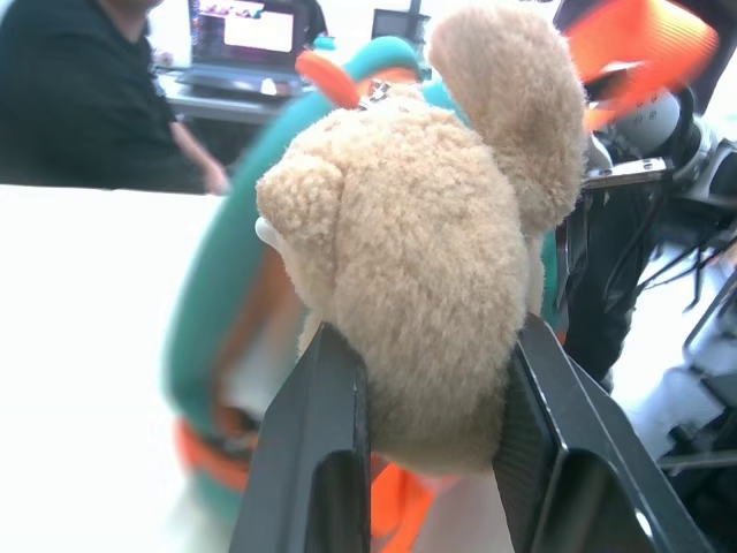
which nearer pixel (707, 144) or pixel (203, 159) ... pixel (707, 144)
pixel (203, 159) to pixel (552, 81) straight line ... 38.3 inches
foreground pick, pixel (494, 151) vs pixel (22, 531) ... pixel (494, 151)
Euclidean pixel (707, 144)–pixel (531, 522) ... 15.0 inches
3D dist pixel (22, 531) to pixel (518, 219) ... 11.5 inches
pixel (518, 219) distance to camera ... 3.1 inches
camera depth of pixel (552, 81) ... 3.1 inches
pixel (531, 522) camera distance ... 2.5 inches
